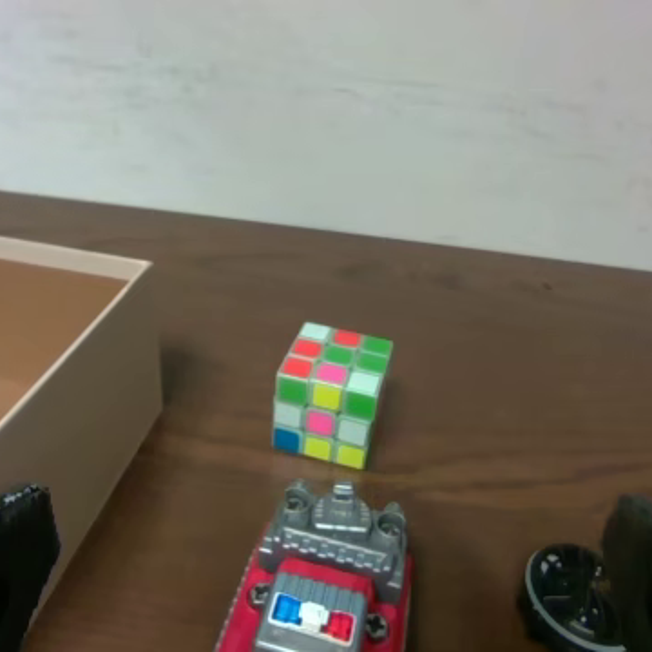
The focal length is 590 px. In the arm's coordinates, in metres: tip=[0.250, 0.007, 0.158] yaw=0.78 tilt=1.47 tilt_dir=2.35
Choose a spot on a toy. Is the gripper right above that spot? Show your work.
Toy: at (325, 585)
Where the gripper would land: below the image
Error right in the image: about 0.004 m
Error up in the image: about 0.051 m
Image right, in the arm's axes = (cos(yaw), sin(yaw)) = (cos(0.78), sin(0.78)) = (0.711, 0.703)
Image up, in the arm's axes = (-sin(yaw), cos(yaw)) = (-0.703, 0.711)
Move = error right * image right + error up * image up = 0.004 * (0.711, 0.703) + 0.051 * (-0.703, 0.711) = (-0.033, 0.039) m
New position = tip + move = (0.250, 0.007) + (-0.033, 0.039) = (0.217, 0.046) m
Length of the move = sqrt((-0.033)^2 + 0.039^2) = 0.051 m
Lined up (within 0.02 m)? 0.051 >= 0.02, so no
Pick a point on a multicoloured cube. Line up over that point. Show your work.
Multicoloured cube: at (334, 370)
Where the gripper would land: below the image
Error right in the image: about 0.009 m
Error up in the image: about 0.198 m
Image right, in the arm's axes = (cos(yaw), sin(yaw)) = (cos(0.78), sin(0.78)) = (0.711, 0.703)
Image up, in the arm's axes = (-sin(yaw), cos(yaw)) = (-0.703, 0.711)
Move = error right * image right + error up * image up = 0.009 * (0.711, 0.703) + 0.198 * (-0.703, 0.711) = (-0.133, 0.147) m
New position = tip + move = (0.250, 0.007) + (-0.133, 0.147) = (0.117, 0.154) m
Length of the move = sqrt((-0.133)^2 + 0.147^2) = 0.198 m
Already lined up (within 0.02 m)? 0.198 >= 0.02, so no
